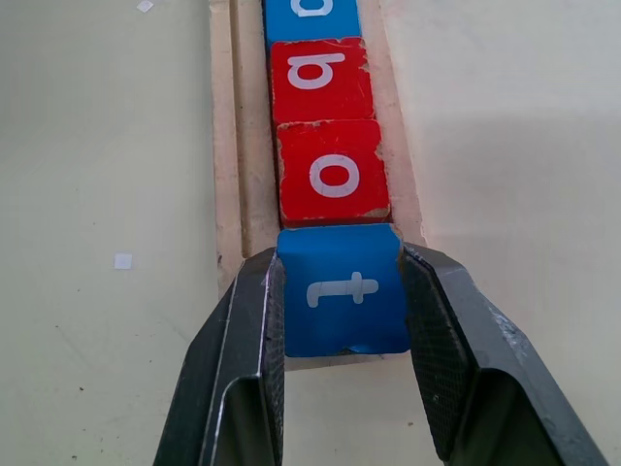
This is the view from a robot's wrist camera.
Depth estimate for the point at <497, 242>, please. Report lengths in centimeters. 11
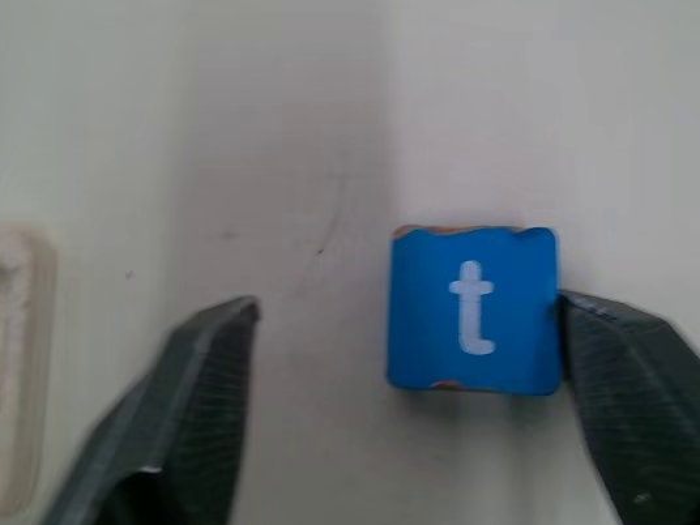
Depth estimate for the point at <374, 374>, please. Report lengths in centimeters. 10
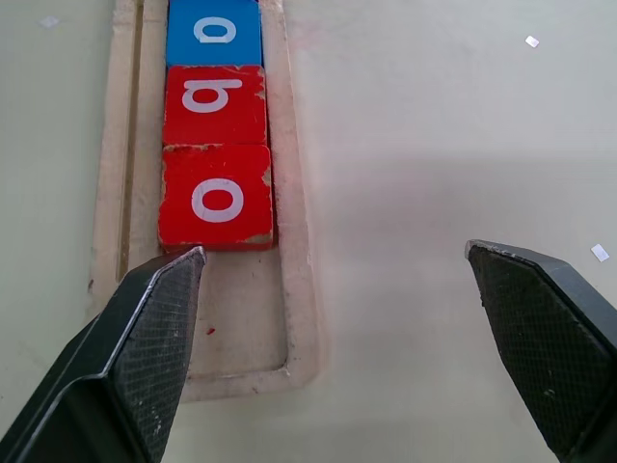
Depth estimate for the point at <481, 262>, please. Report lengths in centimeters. 9
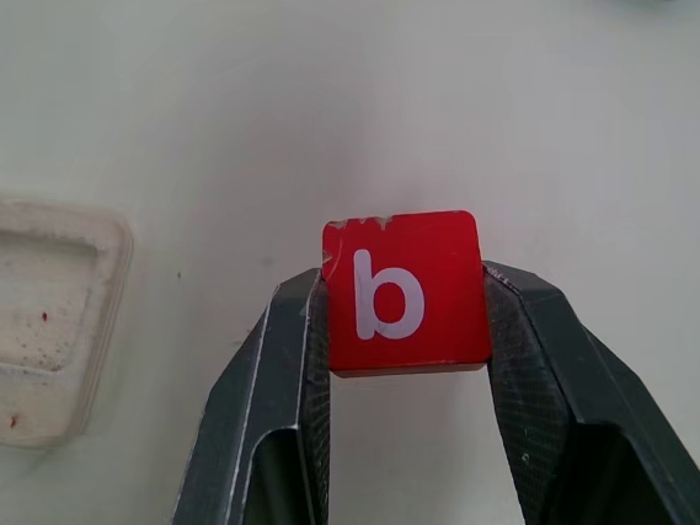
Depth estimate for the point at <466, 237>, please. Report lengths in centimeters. 9
